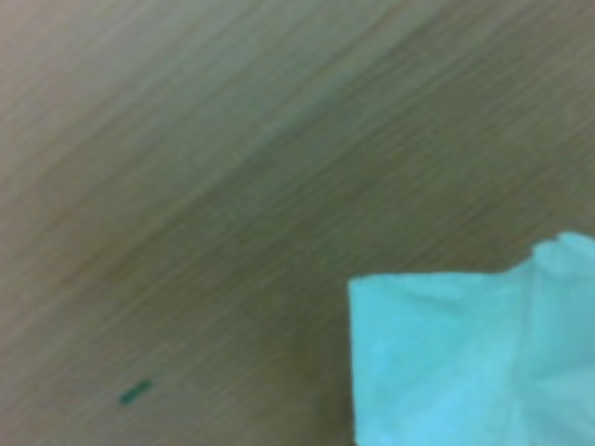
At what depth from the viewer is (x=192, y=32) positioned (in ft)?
0.411

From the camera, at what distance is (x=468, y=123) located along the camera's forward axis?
12.8cm

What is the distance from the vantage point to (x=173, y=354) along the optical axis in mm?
133

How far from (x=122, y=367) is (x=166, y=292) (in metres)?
0.013

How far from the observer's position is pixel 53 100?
128 mm

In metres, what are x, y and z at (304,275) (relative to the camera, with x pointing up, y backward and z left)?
(-0.008, -0.131, -0.001)

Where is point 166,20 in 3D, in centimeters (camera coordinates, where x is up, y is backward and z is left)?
(2.7, -12.5, 1.8)

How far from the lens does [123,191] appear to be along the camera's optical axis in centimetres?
13.0

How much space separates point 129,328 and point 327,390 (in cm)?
3.0

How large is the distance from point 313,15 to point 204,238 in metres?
0.035

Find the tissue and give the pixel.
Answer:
[541,422]

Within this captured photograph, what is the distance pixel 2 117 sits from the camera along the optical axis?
0.129m

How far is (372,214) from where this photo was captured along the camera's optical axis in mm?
130

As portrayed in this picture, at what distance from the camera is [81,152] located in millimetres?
128

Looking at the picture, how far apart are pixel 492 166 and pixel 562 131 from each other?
11 millimetres
